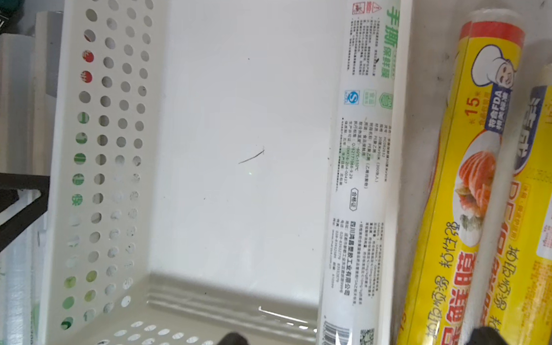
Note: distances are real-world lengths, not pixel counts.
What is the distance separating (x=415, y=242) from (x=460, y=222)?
4.7 cm

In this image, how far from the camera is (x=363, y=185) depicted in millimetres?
207

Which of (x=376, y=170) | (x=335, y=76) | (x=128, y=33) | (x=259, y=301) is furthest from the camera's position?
(x=128, y=33)

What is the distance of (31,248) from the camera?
0.377m

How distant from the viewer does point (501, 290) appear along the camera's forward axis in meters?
0.180

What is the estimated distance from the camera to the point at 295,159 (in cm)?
27.5

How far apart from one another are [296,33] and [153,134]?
16.5cm

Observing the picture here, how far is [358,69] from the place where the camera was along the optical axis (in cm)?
20.6

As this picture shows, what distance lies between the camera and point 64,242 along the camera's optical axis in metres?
0.299

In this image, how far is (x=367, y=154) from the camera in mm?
205

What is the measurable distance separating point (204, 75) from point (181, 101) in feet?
0.112

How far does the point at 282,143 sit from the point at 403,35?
13.9cm

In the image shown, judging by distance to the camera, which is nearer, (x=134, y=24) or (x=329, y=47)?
(x=329, y=47)

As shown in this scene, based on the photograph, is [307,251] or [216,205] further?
[216,205]

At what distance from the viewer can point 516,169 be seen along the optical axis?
0.597ft

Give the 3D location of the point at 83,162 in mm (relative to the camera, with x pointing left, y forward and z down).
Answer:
(151, 308, -8)

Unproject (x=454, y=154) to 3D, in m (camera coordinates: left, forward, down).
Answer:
(-0.114, 0.192, -0.011)

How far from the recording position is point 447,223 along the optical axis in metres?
0.194

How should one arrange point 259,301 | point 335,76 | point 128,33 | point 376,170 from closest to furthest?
point 376,170 < point 335,76 < point 259,301 < point 128,33

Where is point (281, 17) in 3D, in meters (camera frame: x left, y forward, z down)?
(-0.007, 0.282, -0.123)

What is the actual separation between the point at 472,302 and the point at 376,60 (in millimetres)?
168

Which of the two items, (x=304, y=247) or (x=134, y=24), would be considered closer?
(x=304, y=247)

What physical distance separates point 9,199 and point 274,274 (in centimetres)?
22.5
